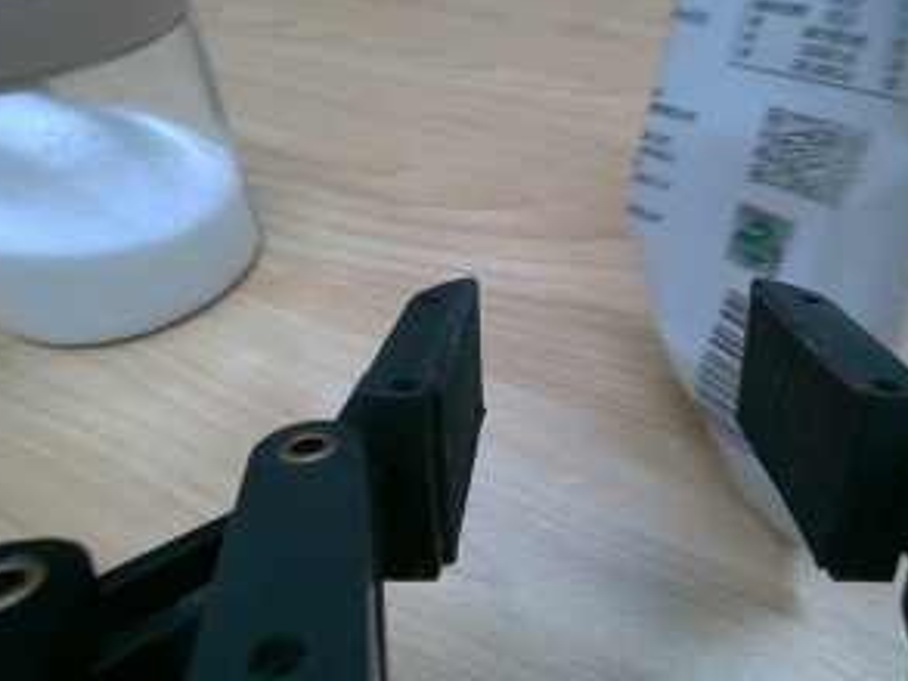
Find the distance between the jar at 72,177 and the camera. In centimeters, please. The camera sees the jar at 72,177 at a depth of 15.3 cm.
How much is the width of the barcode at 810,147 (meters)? The breadth of the barcode at 810,147 is about 0.014 m.
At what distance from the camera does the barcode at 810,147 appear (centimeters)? The barcode at 810,147 has a depth from the camera of 12.4 cm.
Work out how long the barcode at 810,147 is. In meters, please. The maximum extent of the barcode at 810,147 is roughly 0.020 m.
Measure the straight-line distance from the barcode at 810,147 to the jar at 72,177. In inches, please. The distance of the barcode at 810,147 from the jar at 72,177 is about 6.3 in.
